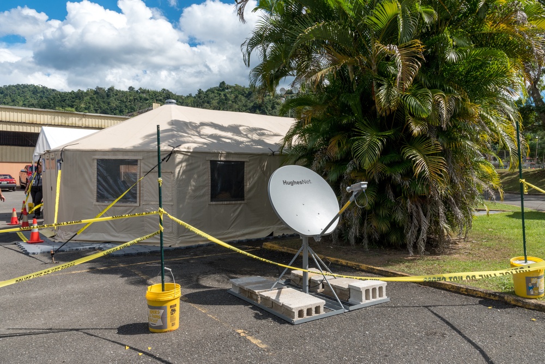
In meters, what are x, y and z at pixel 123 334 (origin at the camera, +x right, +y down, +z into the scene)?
(-1.78, 1.82, 4.82)

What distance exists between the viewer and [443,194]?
834 cm

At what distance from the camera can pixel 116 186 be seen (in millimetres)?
10609

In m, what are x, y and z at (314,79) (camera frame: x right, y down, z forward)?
(0.87, -2.12, 8.30)

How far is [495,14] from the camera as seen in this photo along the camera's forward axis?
8.41m

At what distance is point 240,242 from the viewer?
36.5 ft

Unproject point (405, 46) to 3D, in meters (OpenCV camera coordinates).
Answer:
(2.73, -2.78, 8.23)

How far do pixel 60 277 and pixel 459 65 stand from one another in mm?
8896

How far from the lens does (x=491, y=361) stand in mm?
4074

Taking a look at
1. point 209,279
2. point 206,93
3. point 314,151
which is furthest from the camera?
point 206,93

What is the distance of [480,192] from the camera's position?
9.62m

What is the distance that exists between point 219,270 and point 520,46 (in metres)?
7.98

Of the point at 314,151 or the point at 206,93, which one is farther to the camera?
the point at 206,93

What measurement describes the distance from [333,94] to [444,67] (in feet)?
7.96

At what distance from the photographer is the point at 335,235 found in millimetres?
9766

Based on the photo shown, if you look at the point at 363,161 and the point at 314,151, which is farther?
the point at 314,151

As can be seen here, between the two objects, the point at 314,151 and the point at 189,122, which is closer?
the point at 314,151

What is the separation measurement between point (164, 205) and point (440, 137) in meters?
6.69

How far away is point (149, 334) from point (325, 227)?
9.49 ft

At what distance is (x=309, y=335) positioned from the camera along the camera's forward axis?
4.77 m

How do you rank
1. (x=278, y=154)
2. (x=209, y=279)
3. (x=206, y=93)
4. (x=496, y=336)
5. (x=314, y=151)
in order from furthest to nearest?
(x=206, y=93) → (x=278, y=154) → (x=314, y=151) → (x=209, y=279) → (x=496, y=336)

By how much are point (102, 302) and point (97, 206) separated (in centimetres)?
522

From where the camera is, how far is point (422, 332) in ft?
15.8
